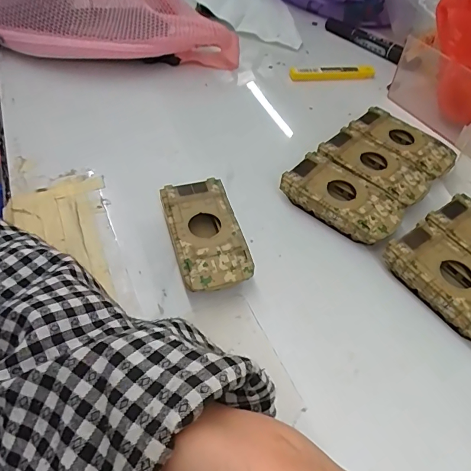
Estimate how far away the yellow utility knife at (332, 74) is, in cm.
48.5
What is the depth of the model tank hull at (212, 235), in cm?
30.9
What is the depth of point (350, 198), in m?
0.329
